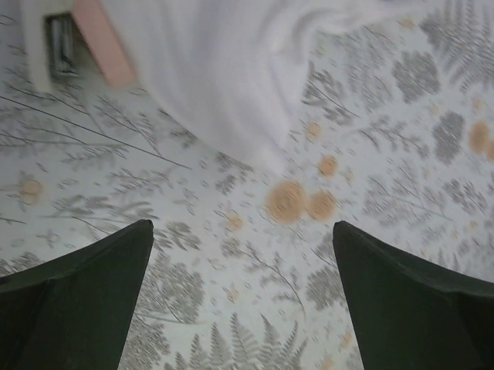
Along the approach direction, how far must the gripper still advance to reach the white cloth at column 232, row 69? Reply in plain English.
To be level with the white cloth at column 232, row 69, the gripper must still advance 116 millimetres.

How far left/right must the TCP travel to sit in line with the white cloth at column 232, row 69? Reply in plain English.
The horizontal offset in the image from the tool tip to the white cloth at column 232, row 69 is 7 millimetres to the left.

